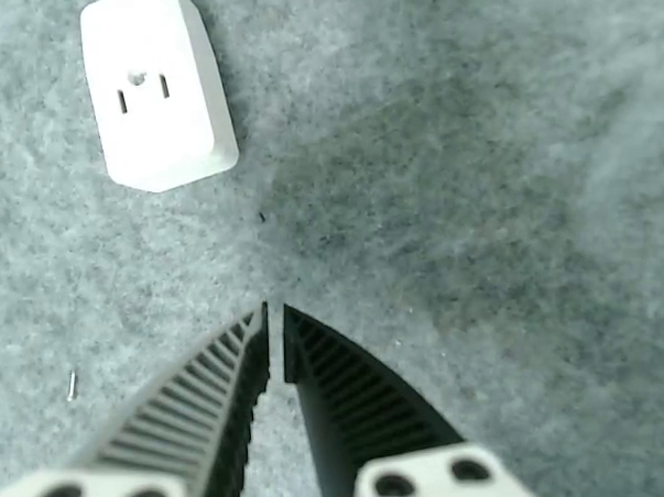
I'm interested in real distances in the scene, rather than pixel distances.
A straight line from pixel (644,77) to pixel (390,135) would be 6 centimetres long.
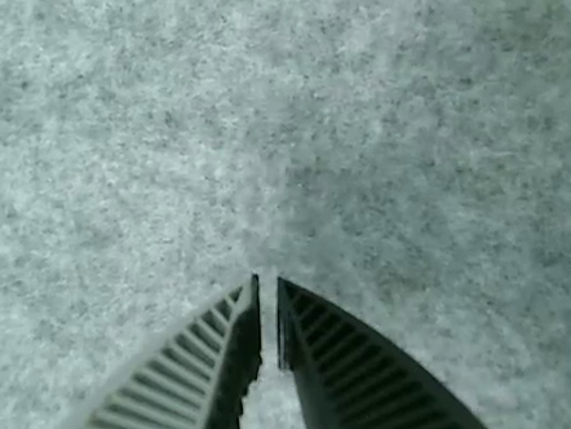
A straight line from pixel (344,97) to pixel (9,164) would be 8 centimetres long.
